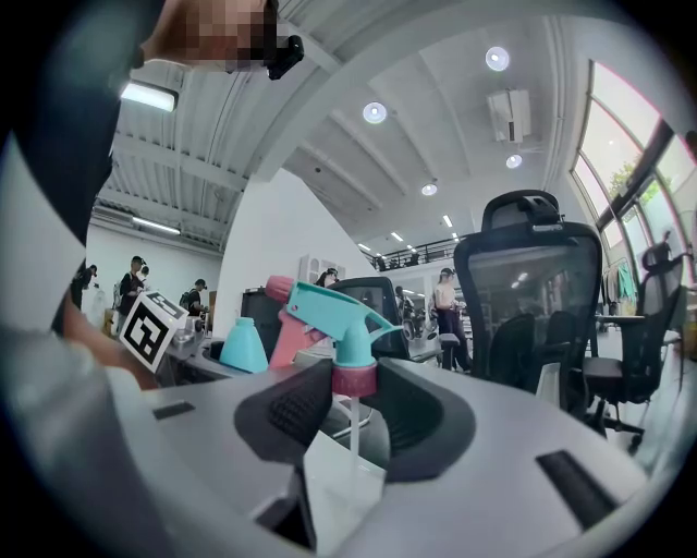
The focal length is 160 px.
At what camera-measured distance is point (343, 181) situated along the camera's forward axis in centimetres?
496.3

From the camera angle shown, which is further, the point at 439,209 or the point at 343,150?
the point at 439,209

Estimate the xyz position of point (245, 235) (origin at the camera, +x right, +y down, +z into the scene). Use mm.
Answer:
(-1163, -445, 1526)

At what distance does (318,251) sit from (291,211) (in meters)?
0.917

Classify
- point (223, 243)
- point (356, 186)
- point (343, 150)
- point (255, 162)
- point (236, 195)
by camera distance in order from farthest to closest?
1. point (356, 186)
2. point (343, 150)
3. point (223, 243)
4. point (236, 195)
5. point (255, 162)

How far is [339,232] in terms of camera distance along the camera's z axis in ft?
12.394

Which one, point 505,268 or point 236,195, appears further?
point 236,195

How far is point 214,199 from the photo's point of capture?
2175 millimetres

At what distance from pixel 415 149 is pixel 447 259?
11.323 feet

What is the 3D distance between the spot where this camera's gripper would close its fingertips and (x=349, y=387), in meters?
0.021

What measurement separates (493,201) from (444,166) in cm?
550.0

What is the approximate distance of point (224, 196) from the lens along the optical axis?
215.9 cm

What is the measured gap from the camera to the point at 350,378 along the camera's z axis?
0.313 feet

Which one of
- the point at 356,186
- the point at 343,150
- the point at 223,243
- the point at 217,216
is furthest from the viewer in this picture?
the point at 356,186

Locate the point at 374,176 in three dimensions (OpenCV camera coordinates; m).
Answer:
(0.597, -3.293, 4.805)

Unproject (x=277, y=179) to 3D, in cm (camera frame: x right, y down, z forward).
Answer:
(-145.3, -183.1, 261.8)

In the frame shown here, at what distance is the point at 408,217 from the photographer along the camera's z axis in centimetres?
575.7

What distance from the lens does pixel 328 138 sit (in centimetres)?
347.0

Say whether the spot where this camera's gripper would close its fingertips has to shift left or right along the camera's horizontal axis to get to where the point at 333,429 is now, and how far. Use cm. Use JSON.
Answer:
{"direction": "left", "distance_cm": 14.7}

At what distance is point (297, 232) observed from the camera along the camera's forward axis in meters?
2.894

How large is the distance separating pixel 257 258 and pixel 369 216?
561.4cm

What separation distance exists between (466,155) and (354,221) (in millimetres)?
4637

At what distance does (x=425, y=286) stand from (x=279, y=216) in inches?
185.84

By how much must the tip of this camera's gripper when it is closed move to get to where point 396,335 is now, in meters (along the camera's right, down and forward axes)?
(0.171, 0.174, 0.517)

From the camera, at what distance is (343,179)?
4822 millimetres

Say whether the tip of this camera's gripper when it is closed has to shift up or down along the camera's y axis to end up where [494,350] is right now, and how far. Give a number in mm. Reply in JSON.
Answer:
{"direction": "down", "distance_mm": 160}

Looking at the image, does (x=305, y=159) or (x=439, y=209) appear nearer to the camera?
(x=305, y=159)
